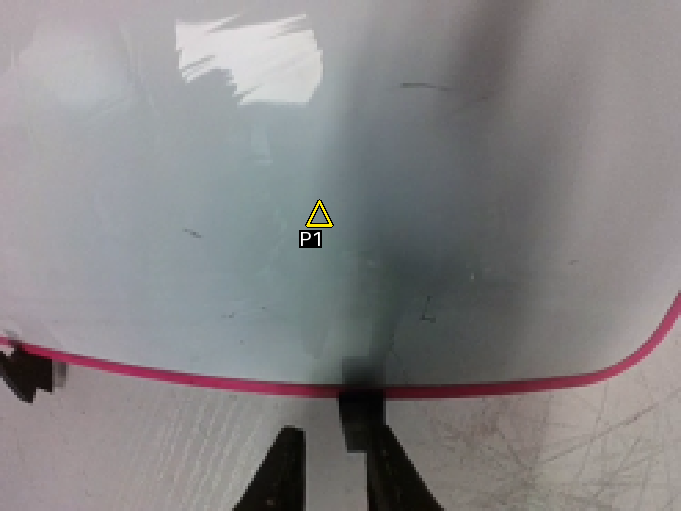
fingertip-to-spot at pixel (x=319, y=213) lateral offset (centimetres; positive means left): 0.5
